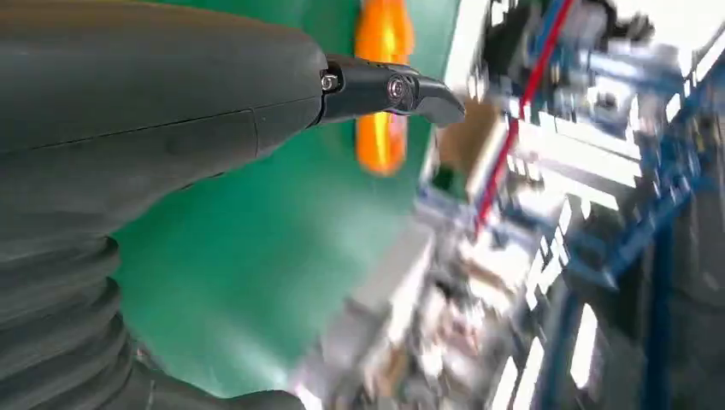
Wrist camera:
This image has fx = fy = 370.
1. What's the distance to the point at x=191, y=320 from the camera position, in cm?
Maybe 41.5 centimeters.
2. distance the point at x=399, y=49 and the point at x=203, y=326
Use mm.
Looks like 416 millimeters.
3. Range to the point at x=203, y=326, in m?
Maybe 0.439 meters.
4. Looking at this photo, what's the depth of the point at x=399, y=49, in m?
Its depth is about 0.456 meters.
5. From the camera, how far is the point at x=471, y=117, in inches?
Depth: 41.8 inches.
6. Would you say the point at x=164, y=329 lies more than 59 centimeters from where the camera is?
no
